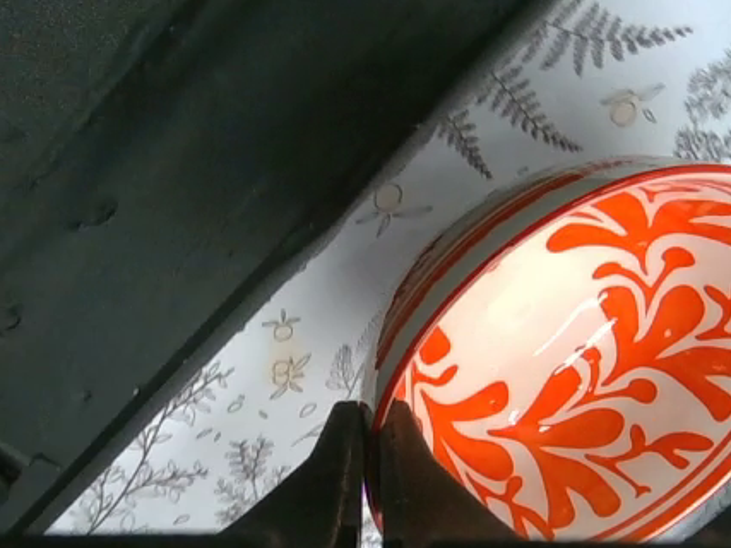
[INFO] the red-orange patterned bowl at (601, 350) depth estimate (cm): 18.2
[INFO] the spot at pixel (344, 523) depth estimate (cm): 7.6
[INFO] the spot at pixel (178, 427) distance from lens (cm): 21.4
